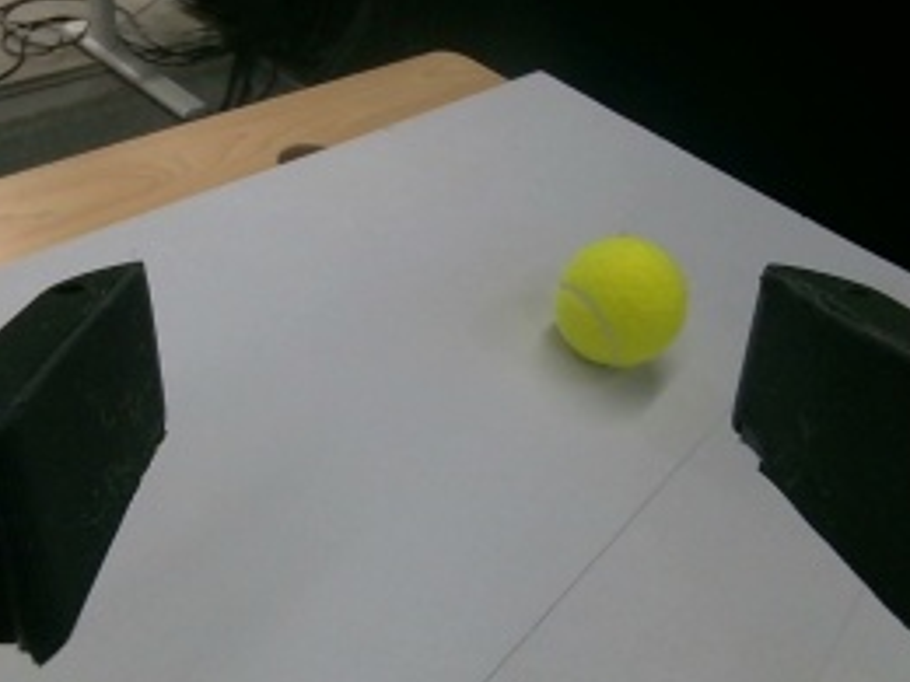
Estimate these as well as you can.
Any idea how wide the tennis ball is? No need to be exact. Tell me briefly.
6cm
